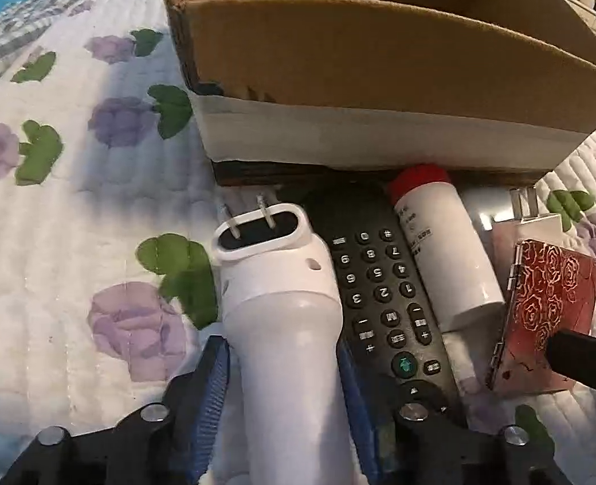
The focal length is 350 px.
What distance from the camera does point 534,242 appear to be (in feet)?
0.429

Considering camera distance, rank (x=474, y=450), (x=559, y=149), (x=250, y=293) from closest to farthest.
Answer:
(x=474, y=450)
(x=250, y=293)
(x=559, y=149)

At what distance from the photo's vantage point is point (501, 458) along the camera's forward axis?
0.196 feet

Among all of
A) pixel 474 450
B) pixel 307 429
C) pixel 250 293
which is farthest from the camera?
pixel 250 293

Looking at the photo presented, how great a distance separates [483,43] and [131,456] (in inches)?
6.18

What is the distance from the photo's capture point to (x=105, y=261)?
13.0 cm

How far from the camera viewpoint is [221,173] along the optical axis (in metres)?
0.169

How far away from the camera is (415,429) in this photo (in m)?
0.071

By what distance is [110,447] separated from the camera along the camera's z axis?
0.061m

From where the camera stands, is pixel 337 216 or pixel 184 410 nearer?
pixel 184 410

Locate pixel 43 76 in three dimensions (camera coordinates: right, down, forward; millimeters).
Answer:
(-160, -109, 163)

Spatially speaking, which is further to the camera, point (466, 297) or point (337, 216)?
point (337, 216)

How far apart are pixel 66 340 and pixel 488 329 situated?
17.9 cm

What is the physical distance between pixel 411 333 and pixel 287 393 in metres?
0.059

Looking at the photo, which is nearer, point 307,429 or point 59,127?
point 307,429

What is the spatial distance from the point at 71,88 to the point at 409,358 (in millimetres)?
234

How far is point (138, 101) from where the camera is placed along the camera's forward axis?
18.4 centimetres

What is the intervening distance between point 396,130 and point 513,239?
7.4 centimetres

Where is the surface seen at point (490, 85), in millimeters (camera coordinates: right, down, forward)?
(76, -62, 114)

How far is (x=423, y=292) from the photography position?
0.467 feet

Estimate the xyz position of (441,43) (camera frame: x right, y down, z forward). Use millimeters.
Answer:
(49, -67, 98)

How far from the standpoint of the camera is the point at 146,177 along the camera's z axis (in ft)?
0.522

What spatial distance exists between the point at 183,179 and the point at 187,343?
83 mm
